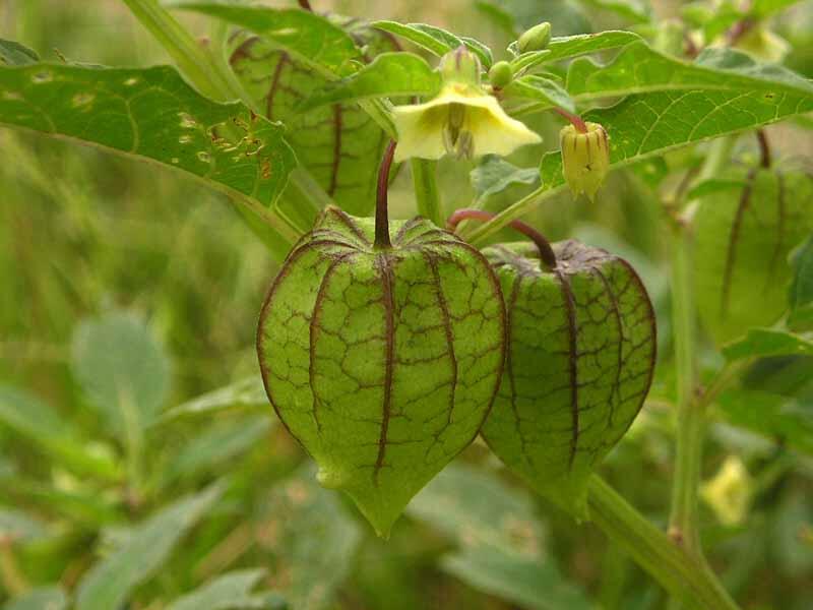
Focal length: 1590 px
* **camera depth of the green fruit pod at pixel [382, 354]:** 0.155 metres
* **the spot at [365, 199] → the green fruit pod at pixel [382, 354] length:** 0.045 metres
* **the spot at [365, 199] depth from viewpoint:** 0.196 metres
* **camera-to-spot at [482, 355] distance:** 0.158 metres
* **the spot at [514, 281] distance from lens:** 0.172 metres
